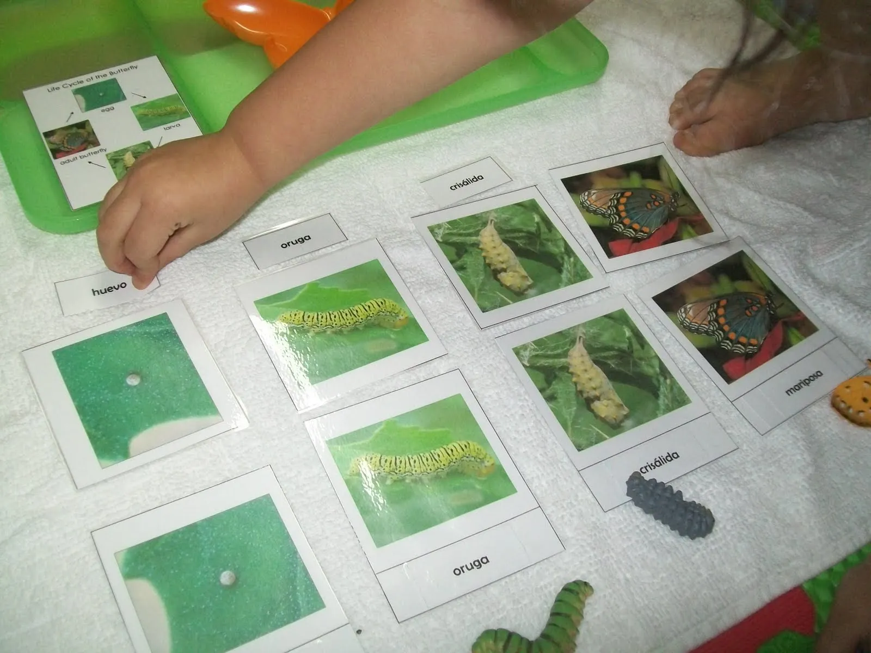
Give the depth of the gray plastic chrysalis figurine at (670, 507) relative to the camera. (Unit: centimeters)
51.1 cm.
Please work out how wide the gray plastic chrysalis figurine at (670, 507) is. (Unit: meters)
0.017 m.
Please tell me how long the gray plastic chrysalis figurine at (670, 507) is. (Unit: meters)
0.045 m.
